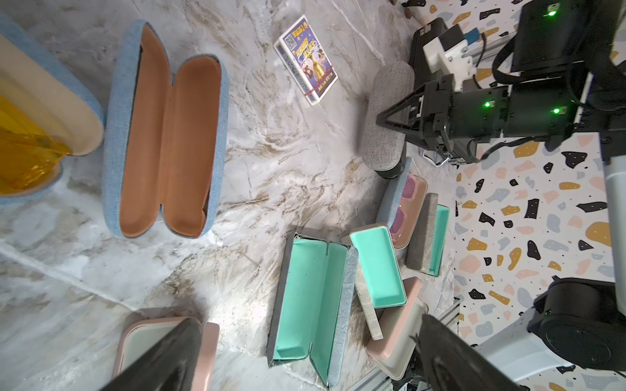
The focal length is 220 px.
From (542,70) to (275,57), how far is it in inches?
11.25

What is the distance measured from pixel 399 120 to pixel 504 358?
398 mm

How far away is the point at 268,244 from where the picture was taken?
0.945ft

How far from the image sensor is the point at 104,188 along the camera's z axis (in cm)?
15.2

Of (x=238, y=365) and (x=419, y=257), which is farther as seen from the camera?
(x=419, y=257)

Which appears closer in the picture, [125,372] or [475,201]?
[125,372]

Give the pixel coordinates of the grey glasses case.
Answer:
(385, 143)

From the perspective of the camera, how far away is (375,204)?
432 millimetres

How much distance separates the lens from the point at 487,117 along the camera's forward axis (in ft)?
0.829

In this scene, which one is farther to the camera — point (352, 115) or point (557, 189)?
point (557, 189)

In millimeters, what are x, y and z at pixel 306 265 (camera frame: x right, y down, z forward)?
(-4, 86, 322)

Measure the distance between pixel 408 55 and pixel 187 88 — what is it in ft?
1.608

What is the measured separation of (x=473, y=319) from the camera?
0.716m

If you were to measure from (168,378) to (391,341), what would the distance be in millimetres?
390

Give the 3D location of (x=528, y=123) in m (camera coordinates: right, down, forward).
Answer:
(0.234, -0.080, 0.234)

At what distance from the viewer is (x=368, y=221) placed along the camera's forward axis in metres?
0.419

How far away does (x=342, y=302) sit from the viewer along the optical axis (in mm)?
268

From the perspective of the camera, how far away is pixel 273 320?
0.955ft
